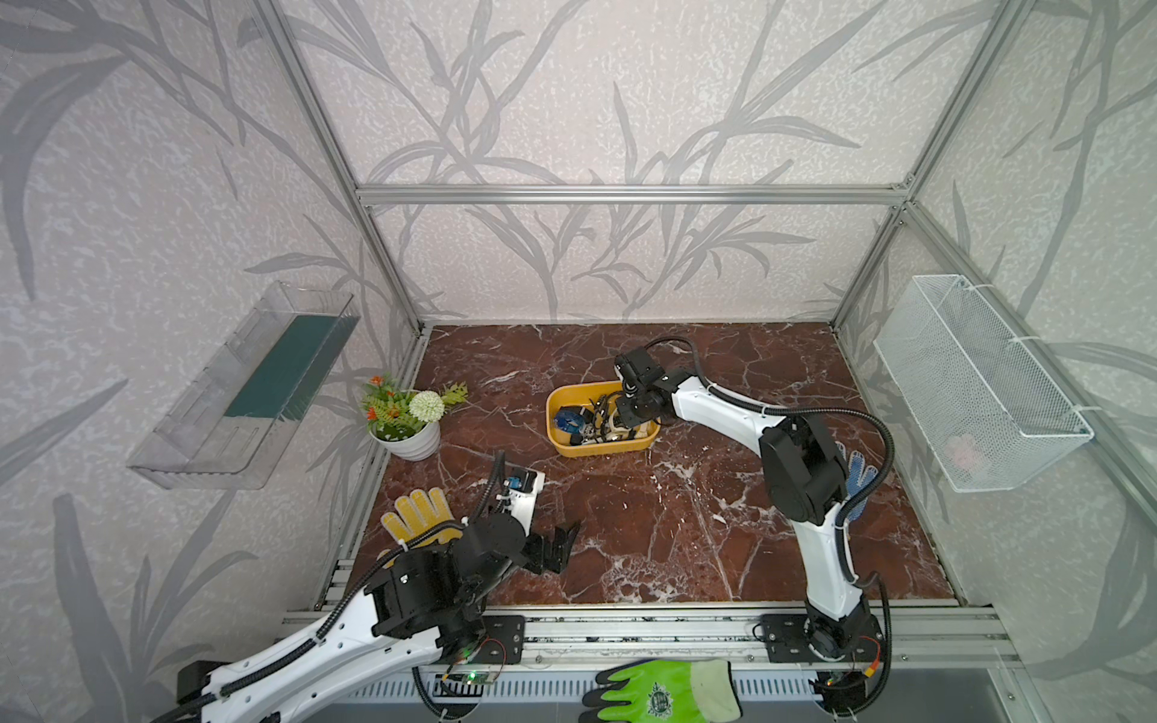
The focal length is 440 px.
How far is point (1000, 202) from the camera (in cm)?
76.7
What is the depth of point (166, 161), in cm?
57.3
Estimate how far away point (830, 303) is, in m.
1.225
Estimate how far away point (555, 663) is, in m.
0.737
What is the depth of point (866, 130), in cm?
88.2
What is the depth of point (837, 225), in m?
1.048
